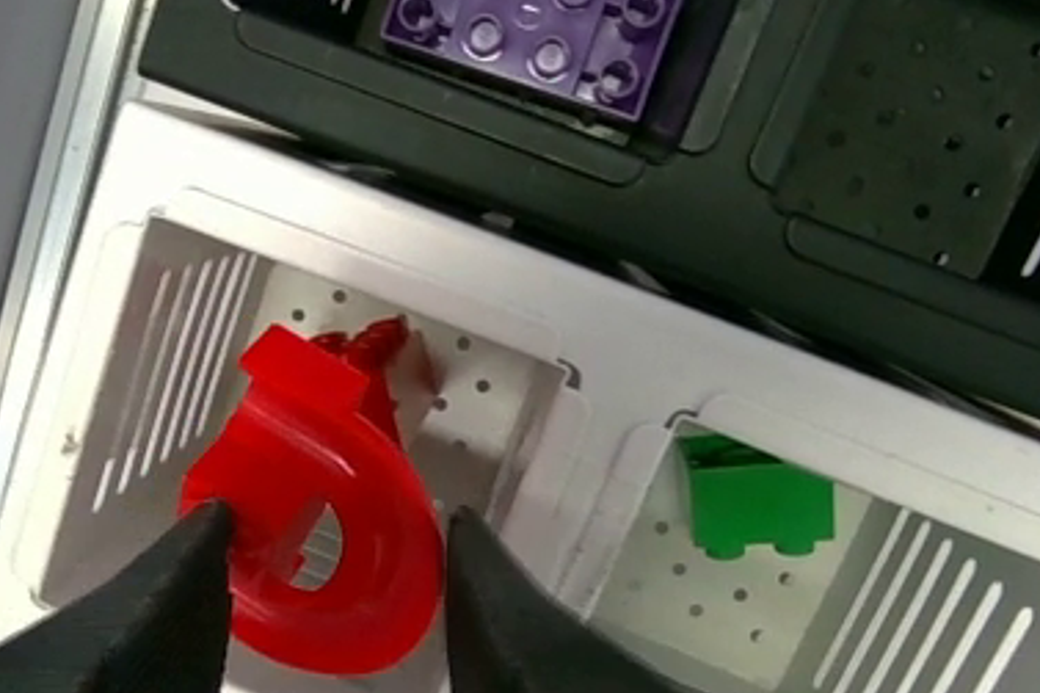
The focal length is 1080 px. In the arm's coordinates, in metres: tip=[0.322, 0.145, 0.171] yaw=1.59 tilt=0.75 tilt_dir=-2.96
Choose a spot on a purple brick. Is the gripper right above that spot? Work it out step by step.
Purple brick: pixel (495, 1)
Where the gripper would land: (334, 521)
Offset right in the image ≈ 0.014 m
Offset up in the image ≈ 0.094 m
Image right, in the arm's axes = (cos(yaw), sin(yaw)) = (cos(1.59), sin(1.59)) = (-0.019, 1.000)
Image up, in the arm's axes = (-sin(yaw), cos(yaw)) = (-1.000, -0.019)
Move = offset right × image right + offset up × image up = 0.014 × (-0.019, 1.000) + 0.094 × (-1.000, -0.019) = (-0.094, 0.012) m
New position = tip + move = (0.322, 0.145) + (-0.094, 0.012) = (0.228, 0.157) m
Distance to move = √((-0.094)² + 0.012²) = 0.095 m
Lined up (within 0.02 m)? 0.095 ≥ 0.02, so no
